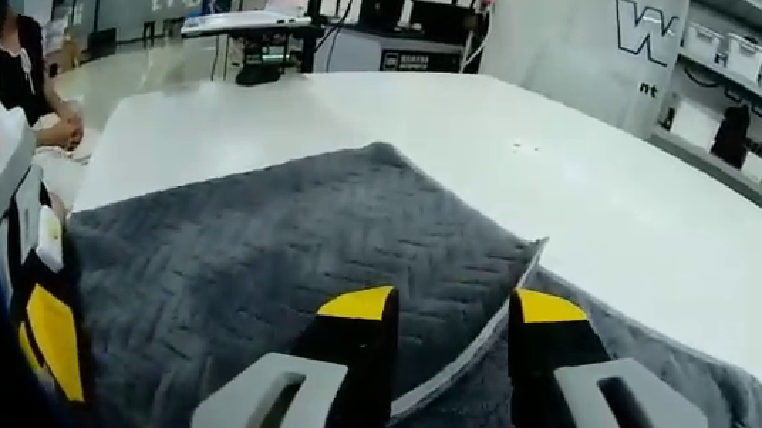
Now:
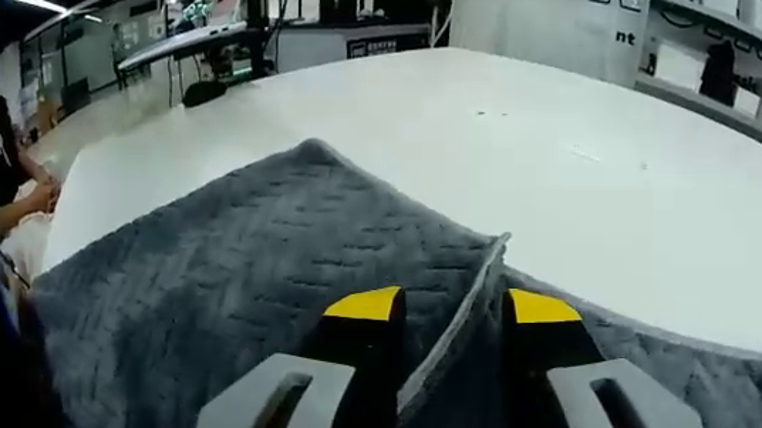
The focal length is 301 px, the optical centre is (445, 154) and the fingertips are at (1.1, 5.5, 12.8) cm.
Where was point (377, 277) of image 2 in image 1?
[448, 259]
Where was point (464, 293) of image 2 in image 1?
[515, 280]
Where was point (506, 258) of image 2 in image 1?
[541, 259]
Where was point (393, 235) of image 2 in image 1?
[459, 228]
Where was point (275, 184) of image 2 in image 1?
[353, 174]
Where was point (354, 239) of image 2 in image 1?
[427, 228]
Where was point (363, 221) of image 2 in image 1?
[433, 215]
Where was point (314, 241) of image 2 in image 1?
[395, 225]
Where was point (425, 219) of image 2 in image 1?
[481, 221]
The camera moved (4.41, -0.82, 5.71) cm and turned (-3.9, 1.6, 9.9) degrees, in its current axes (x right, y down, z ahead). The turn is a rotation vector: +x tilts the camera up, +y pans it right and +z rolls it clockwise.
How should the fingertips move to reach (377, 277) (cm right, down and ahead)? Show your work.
Match in image 1: (448, 259)
Lens distortion: too large to triangulate
Depth by eye ≈ 14.6 cm
Right of the camera ≈ -3.6 cm
Down from the camera ≈ 6.5 cm
Offset = (right, down, depth) - fingertips = (-3.6, 6.5, 14.6) - (1.1, 5.5, 12.8) = (-4.7, 1.0, 1.8) cm
Would the fingertips close on that exact spot? no
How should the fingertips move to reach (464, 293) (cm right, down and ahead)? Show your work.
Match in image 1: (515, 280)
Lens distortion: too large to triangulate
Depth by eye ≈ 14.2 cm
Right of the camera ≈ 0.9 cm
Down from the camera ≈ 7.1 cm
Offset = (right, down, depth) - fingertips = (0.9, 7.1, 14.2) - (1.1, 5.5, 12.8) = (-0.2, 1.6, 1.4) cm
Would the fingertips close on that exact spot? maybe
